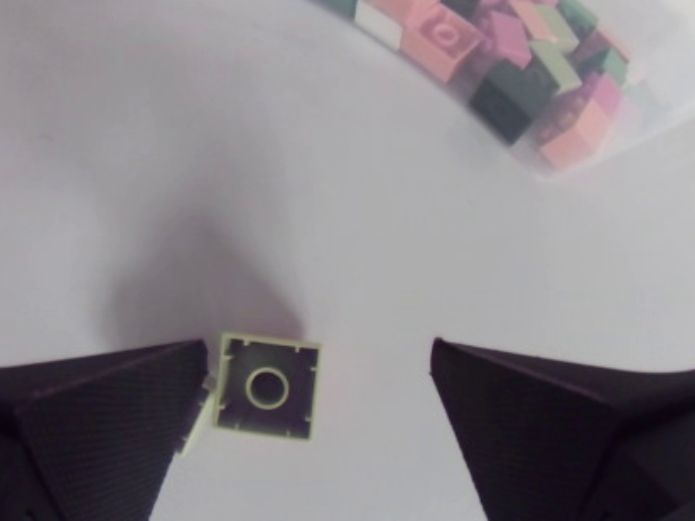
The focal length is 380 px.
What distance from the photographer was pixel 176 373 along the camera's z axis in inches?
3.30

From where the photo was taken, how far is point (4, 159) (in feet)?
0.510

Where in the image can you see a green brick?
[270,388]

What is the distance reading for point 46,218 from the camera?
153mm

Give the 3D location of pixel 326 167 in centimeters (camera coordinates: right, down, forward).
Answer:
(-0.9, -4.2, 17.2)

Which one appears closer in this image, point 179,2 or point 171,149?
point 171,149

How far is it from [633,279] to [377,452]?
0.563 feet

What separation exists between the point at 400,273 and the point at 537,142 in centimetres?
9.6

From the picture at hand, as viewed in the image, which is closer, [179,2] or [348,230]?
[348,230]

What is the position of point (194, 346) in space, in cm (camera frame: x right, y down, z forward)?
(-4.3, 2.5, 10.1)

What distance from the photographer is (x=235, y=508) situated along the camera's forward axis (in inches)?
5.40

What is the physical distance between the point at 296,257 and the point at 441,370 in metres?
0.084

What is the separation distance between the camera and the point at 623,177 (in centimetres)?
19.2

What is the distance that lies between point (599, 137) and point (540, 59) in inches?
1.84

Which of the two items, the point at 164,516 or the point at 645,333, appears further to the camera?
the point at 645,333

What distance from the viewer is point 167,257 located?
15.6 cm

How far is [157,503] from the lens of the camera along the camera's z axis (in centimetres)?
13.3

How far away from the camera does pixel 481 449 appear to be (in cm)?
7.7
